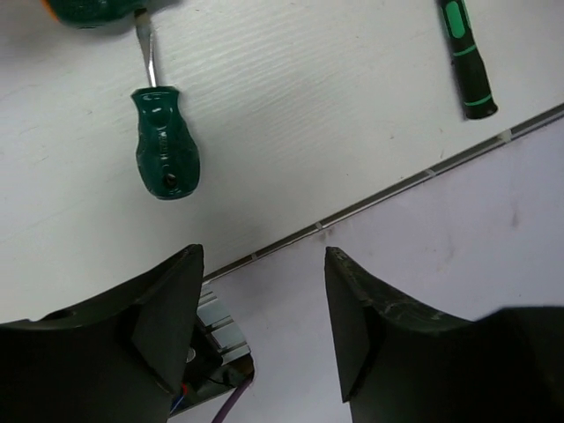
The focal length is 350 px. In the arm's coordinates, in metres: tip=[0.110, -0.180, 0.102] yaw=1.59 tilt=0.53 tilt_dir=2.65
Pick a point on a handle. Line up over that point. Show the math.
Handle: at (167, 150)
Where the gripper would land: (230, 184)
Offset right in the image ≈ -0.035 m
Offset up in the image ≈ 0.033 m
Image right, in the arm's axes = (cos(yaw), sin(yaw)) = (cos(1.59), sin(1.59)) = (-0.019, 1.000)
Image up, in the arm's axes = (-sin(yaw), cos(yaw)) = (-1.000, -0.019)
Move = offset right * image right + offset up * image up = -0.035 * (-0.019, 1.000) + 0.033 * (-1.000, -0.019) = (-0.032, -0.036) m
Target = tip + move = (0.110, -0.180) + (-0.032, -0.036) = (0.078, -0.216) m
Distance to move = sqrt((-0.032)^2 + (-0.036)^2) = 0.048 m
Lined up before the move (within 0.02 m)? 0.048 >= 0.02, so no
